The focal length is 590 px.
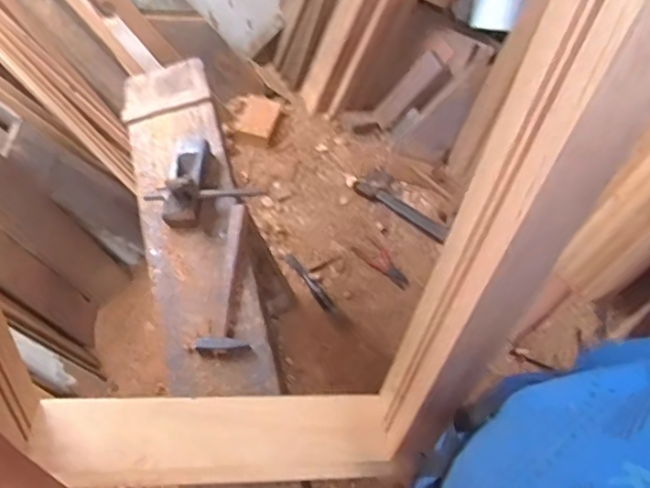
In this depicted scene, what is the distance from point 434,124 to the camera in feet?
6.033

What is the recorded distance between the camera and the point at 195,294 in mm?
1031

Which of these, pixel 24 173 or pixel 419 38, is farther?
pixel 419 38

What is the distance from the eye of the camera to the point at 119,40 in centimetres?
169.9

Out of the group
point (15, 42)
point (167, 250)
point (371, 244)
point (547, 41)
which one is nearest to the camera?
point (547, 41)

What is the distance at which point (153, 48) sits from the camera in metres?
1.776

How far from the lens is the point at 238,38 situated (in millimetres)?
2095

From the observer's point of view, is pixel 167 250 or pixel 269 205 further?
pixel 269 205

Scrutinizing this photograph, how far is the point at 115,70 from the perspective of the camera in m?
1.643

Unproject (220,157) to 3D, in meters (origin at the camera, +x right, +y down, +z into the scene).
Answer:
(-0.214, -0.175, 1.206)

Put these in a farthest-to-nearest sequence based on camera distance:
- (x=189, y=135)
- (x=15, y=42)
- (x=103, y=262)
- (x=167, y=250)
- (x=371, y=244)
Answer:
(x=371, y=244) → (x=103, y=262) → (x=15, y=42) → (x=189, y=135) → (x=167, y=250)

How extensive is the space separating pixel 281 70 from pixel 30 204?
1.084 metres

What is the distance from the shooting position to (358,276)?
171.1 cm

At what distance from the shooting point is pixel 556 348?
1546 mm

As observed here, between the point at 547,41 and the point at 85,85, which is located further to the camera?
the point at 85,85

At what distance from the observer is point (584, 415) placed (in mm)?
400

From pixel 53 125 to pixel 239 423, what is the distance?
1.024 meters

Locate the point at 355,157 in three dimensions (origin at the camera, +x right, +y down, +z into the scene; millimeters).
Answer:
(99, -278, 1905)

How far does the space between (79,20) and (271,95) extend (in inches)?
25.27

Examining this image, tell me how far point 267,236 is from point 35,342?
705mm

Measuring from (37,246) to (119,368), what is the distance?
1.194ft

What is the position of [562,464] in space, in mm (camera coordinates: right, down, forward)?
(151, 141, 372)

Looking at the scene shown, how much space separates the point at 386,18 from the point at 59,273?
118.4cm
